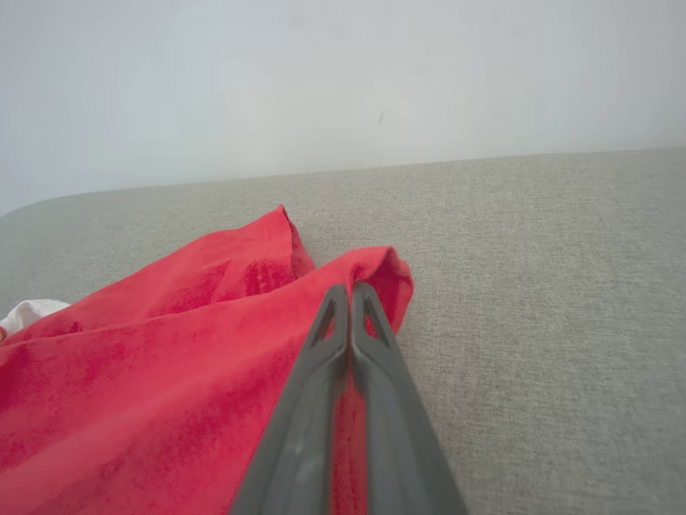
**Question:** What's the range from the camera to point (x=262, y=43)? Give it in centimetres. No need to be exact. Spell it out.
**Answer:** forty-three centimetres

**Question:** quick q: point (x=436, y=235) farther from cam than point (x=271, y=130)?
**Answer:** no

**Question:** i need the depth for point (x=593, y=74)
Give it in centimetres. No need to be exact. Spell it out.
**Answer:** thirty-five centimetres

